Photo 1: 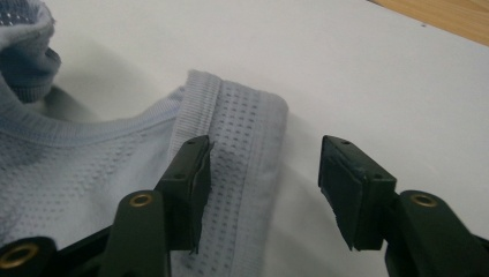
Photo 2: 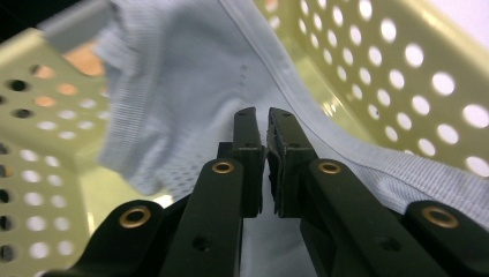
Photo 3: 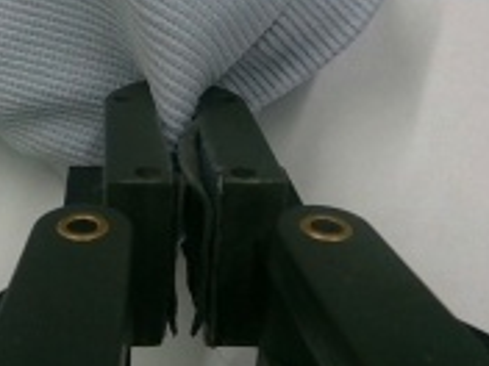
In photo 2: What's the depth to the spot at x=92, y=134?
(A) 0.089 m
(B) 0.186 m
B

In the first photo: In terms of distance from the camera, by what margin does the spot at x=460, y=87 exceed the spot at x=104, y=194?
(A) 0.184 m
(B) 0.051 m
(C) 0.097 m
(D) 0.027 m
B

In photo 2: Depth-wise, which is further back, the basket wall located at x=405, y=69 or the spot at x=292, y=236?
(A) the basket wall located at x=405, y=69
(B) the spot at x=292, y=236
B

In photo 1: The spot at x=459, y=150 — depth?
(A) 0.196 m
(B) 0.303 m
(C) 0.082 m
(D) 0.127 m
D

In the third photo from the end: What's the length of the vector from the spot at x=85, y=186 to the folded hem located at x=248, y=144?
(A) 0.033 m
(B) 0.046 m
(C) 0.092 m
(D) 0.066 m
D

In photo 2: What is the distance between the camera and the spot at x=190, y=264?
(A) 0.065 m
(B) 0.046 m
B

